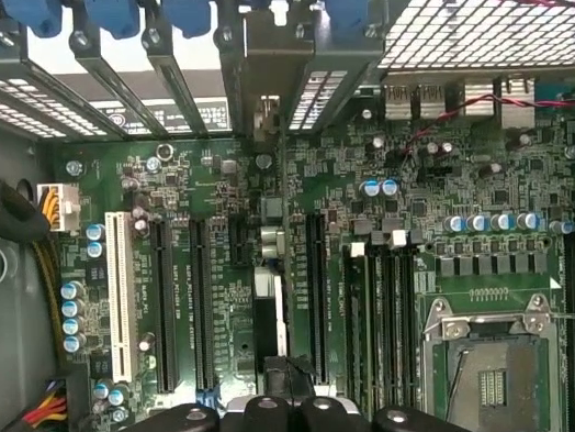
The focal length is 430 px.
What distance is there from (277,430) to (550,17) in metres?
0.16

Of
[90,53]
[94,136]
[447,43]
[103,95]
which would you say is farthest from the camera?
[94,136]

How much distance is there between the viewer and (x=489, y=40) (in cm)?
17.4

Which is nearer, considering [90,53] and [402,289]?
[90,53]

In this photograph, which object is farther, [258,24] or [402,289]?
[402,289]

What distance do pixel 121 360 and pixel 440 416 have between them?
0.569ft

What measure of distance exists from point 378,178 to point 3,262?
18.6 centimetres

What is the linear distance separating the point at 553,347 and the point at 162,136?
0.24 m

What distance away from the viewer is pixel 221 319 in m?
0.23

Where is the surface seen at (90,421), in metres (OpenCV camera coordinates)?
(-0.102, 0.106, 0.213)

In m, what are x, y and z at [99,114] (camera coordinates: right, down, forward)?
(-0.079, -0.043, 0.180)

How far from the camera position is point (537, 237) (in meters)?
0.24

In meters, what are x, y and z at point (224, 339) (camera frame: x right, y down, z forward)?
(-0.034, 0.066, 0.227)

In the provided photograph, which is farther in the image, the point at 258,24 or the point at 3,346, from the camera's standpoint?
the point at 3,346

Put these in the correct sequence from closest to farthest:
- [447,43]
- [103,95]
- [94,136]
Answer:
[103,95] < [447,43] < [94,136]

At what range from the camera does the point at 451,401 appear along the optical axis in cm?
23.5

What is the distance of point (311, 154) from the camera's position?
0.770ft

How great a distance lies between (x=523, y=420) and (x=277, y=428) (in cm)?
20.7

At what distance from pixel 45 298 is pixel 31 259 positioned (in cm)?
2.3

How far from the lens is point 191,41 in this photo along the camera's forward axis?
0.12m

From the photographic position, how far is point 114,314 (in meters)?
0.21

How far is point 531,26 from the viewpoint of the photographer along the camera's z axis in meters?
0.16

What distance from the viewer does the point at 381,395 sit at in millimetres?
231
